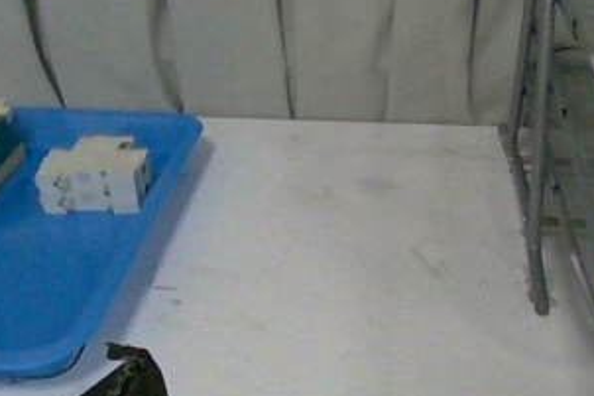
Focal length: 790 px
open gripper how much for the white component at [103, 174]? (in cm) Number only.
8.7
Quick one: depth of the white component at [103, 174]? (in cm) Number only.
61.2
